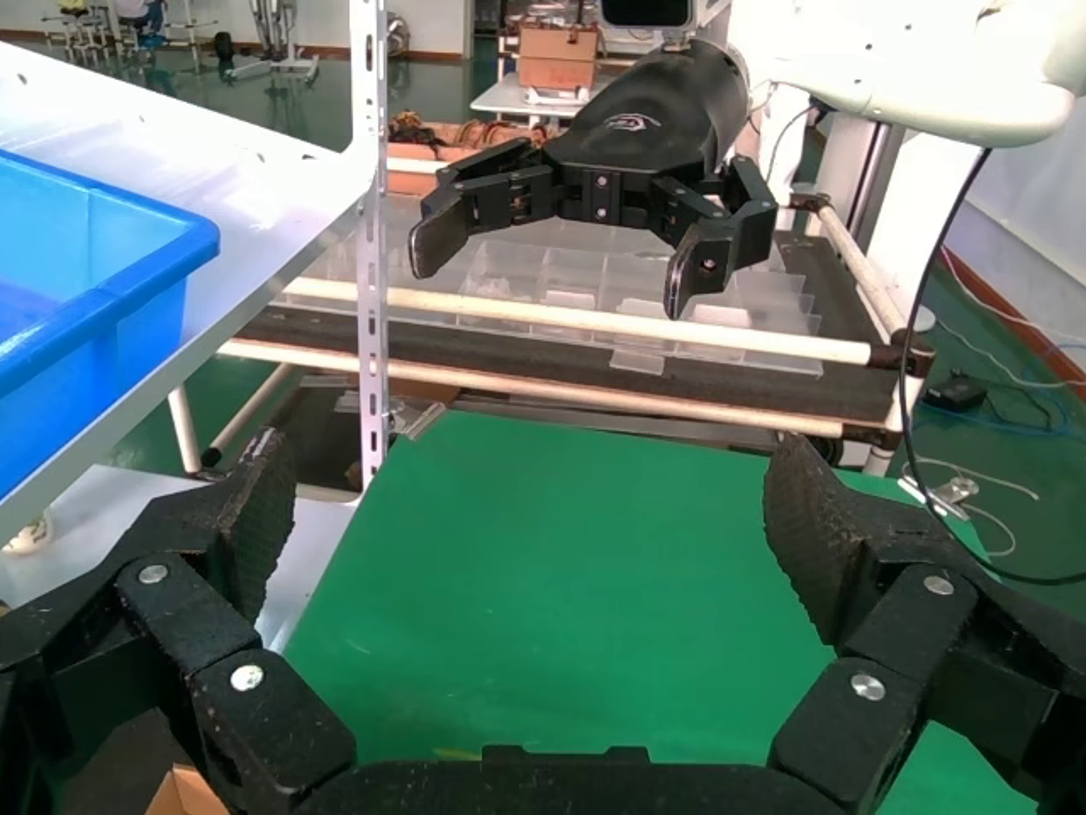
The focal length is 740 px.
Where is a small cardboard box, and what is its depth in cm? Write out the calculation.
Pixel: (554, 50)
Endpoints: (520, 57), (594, 59)
Span in pixels = √((594 − 520)² + (59 − 57)²) = 74 px
Physical span ≈ 33.7 cm
Distance from the camera = focal length × physical span / span in pixels = 740 × 33.7 / 74 = 337.0 cm
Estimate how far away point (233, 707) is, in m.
0.082
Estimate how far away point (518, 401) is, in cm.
100.4
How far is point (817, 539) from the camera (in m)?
0.135
